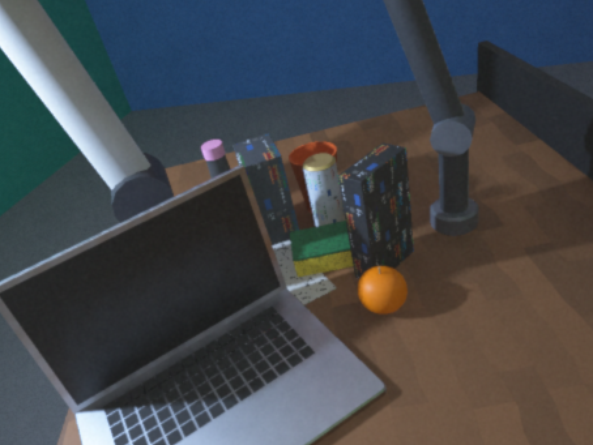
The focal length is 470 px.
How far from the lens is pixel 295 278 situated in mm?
738

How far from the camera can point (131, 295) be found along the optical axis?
0.582 meters

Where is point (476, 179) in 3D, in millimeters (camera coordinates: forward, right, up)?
(861, 316, 75)

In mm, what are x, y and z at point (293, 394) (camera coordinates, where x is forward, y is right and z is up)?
(554, -4, -205)

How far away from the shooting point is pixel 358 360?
1.892 feet

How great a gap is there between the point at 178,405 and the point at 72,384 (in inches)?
5.56

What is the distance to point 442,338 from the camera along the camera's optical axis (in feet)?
1.959

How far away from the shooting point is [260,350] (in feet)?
2.022

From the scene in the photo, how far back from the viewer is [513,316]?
0.605 metres

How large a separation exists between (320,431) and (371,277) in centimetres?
20.6

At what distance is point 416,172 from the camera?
918 mm

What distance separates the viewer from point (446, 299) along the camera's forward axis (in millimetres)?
648

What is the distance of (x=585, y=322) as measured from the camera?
57.9cm

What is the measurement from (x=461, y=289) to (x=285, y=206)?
0.977ft

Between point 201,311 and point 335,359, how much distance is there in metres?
0.194

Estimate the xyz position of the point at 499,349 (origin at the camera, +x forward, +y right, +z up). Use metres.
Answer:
(0.571, 0.238, -0.150)
